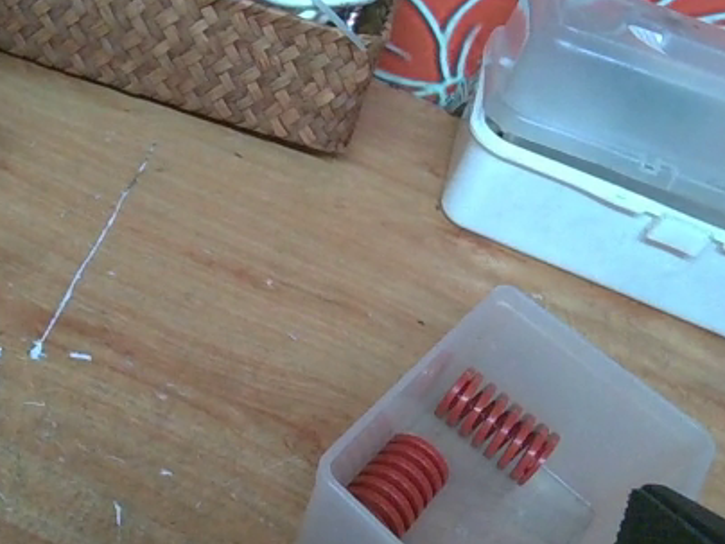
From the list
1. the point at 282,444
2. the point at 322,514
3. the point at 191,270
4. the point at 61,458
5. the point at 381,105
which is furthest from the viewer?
the point at 381,105

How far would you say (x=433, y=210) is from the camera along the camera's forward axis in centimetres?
47.1

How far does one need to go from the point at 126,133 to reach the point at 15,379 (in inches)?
7.48

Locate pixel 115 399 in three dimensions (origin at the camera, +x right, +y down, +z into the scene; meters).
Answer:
(-0.108, 0.056, 0.294)

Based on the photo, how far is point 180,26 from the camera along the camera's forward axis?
1.325ft

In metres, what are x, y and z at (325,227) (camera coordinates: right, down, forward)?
(-0.023, -0.027, 0.424)

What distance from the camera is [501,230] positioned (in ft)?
1.500

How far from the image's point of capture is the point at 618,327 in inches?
17.80

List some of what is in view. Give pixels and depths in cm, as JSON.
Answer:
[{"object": "wicker basket", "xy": [164, 17], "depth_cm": 40.1}]

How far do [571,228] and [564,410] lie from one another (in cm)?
14.5

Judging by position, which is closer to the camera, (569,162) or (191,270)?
(191,270)

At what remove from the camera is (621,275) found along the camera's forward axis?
460 mm

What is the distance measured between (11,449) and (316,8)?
0.991ft

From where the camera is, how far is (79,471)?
0.267 metres

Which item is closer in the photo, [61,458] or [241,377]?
[61,458]

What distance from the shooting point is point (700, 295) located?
45.7cm

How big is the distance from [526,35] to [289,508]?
0.948ft

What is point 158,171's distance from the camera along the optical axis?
40.6cm
